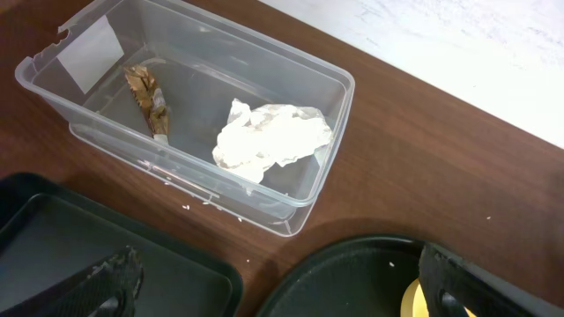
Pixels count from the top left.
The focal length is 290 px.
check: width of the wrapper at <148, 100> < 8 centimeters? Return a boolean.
True

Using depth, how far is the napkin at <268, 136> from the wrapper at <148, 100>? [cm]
17.1 centimeters

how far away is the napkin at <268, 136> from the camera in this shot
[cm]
35.2 centimeters

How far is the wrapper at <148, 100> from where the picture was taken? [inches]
15.0 inches

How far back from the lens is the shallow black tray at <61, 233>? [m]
0.308 meters

